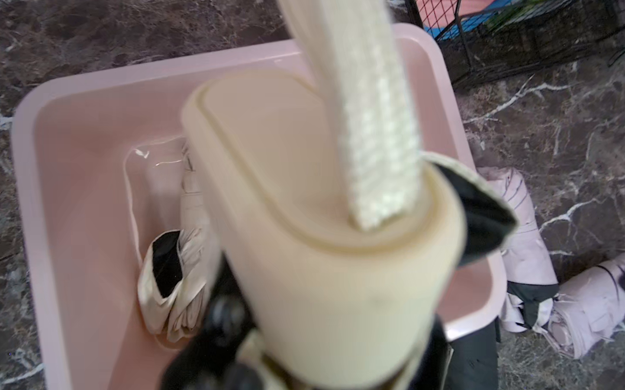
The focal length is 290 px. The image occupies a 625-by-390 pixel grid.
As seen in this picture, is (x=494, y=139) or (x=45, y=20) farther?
(x=494, y=139)

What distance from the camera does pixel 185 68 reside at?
0.602 ft

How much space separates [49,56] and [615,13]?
783 mm

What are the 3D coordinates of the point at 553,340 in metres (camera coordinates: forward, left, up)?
(0.364, -0.289, -0.162)

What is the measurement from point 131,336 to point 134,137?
0.492 ft

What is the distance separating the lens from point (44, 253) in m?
0.168

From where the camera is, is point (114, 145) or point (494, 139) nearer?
point (114, 145)

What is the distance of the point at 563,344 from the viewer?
35.2 cm

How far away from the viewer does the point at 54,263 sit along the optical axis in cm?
17.3

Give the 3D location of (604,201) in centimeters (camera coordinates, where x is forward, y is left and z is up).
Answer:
(41.7, -41.5, -0.7)

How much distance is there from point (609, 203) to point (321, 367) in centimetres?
54.9

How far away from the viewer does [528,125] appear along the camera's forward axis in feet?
1.318

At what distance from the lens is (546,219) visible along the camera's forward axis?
39.8cm

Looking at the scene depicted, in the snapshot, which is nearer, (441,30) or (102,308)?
(102,308)

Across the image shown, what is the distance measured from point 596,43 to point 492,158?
0.261 m

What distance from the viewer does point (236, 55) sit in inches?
7.50

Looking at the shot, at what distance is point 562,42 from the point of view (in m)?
0.420

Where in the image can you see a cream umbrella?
(310,228)
